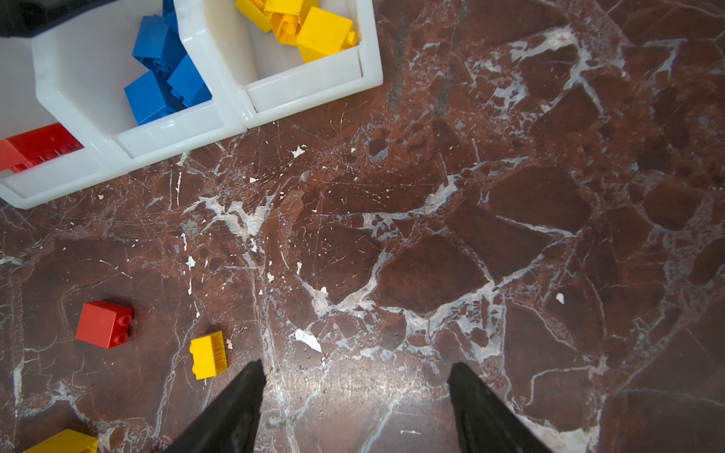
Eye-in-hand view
gripper opening for the red lego brick near (104,323) - 4.3 cm
